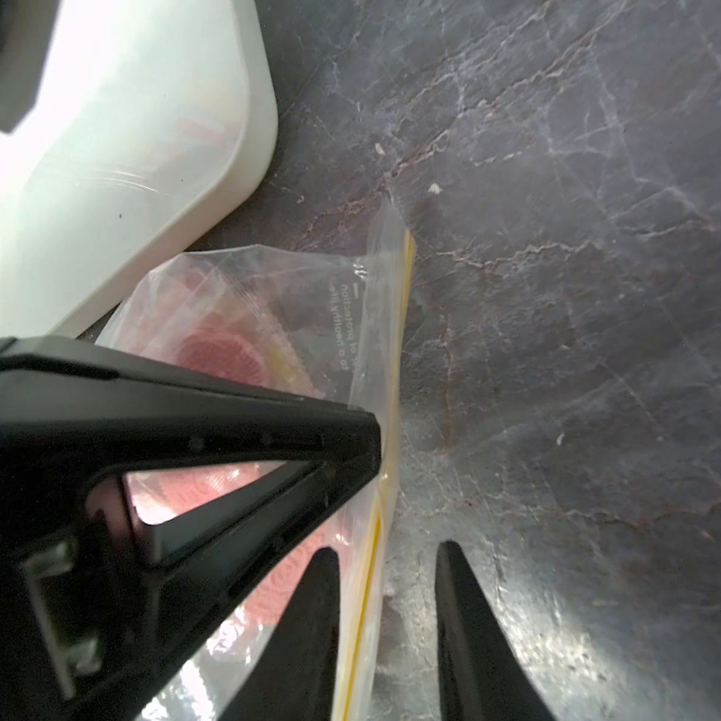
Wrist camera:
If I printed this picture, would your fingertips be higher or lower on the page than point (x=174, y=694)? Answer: The fingertips are higher in the picture.
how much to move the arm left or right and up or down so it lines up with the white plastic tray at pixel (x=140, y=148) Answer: Roughly 5.9 in left and 3.1 in up.
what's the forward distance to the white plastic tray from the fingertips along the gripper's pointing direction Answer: Around 8.2 in forward.
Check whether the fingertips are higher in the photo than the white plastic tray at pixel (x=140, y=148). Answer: No.
